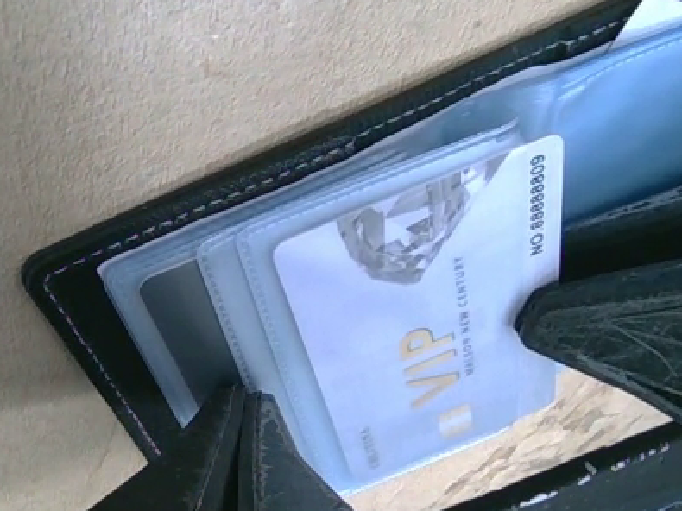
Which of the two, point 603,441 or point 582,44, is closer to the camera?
point 582,44

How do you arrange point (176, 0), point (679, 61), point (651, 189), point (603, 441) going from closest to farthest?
point (176, 0), point (679, 61), point (651, 189), point (603, 441)

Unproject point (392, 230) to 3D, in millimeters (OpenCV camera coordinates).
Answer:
(9, -4, 133)

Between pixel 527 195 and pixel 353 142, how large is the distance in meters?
0.04

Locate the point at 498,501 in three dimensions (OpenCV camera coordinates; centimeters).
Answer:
(5.9, 9.4, 28.5)

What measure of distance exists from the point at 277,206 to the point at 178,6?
0.04m

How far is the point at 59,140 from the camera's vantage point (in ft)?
0.34

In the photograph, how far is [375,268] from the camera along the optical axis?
0.14 metres

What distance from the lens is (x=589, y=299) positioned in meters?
0.15

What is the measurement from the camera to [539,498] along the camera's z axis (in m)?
0.30

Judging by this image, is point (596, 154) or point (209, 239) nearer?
point (209, 239)

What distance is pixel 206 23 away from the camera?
103 millimetres

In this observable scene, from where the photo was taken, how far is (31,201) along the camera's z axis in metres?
0.11

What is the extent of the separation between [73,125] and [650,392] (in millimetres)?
126

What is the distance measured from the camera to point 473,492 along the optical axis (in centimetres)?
27.1

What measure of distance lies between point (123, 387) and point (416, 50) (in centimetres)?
8.0

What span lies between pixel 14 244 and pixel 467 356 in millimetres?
98

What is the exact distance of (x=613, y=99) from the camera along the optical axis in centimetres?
14.3

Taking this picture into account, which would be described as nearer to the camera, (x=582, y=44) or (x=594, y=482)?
(x=582, y=44)

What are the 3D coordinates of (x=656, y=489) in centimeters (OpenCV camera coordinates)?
(15.0, 11.1, 36.0)

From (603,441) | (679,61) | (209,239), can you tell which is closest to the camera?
(209,239)

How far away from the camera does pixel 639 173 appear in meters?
0.16
